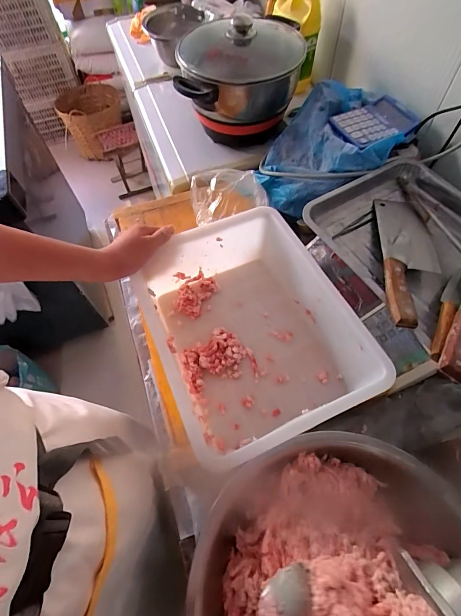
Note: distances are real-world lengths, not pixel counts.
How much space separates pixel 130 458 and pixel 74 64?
2.421 metres

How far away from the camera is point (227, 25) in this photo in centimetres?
71.1

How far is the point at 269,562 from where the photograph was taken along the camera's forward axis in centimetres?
38.1

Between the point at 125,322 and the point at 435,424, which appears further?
the point at 125,322

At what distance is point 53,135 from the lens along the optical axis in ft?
7.344

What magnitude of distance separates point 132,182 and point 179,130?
3.151 feet

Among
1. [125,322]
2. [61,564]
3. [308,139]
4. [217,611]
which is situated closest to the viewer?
[61,564]

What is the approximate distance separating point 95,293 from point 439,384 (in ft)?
4.414

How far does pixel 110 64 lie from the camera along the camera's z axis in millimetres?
1879

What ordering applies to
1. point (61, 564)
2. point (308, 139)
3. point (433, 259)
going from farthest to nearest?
point (308, 139), point (433, 259), point (61, 564)

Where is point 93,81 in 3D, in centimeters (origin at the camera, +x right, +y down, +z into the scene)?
(-84.9, -139.8, 204.7)

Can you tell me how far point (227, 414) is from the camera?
1.718 feet

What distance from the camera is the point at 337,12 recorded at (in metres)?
0.924

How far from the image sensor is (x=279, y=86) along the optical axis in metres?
0.715

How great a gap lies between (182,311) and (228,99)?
511 mm

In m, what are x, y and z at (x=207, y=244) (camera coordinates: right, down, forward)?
(-0.043, -0.116, 0.609)

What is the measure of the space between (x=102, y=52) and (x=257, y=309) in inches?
78.52

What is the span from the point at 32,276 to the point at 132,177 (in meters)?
1.832

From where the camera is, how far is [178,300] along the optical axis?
2.036 feet

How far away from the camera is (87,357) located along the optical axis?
4.944 ft

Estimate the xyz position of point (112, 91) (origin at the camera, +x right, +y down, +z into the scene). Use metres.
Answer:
(-0.757, -1.393, 2.130)

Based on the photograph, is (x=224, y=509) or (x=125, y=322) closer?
(x=224, y=509)

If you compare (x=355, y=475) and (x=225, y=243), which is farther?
(x=225, y=243)
